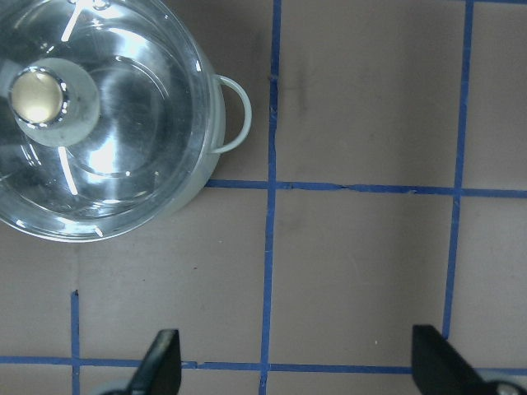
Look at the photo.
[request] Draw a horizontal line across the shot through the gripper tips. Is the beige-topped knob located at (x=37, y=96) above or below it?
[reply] In the shot, the beige-topped knob located at (x=37, y=96) is above the gripper tips.
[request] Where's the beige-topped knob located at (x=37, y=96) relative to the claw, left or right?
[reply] The answer is left.
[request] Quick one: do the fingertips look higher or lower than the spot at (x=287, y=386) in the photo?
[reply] The fingertips are higher in the photo.
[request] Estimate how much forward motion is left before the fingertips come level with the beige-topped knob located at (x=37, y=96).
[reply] I'd say 0.128 meters.
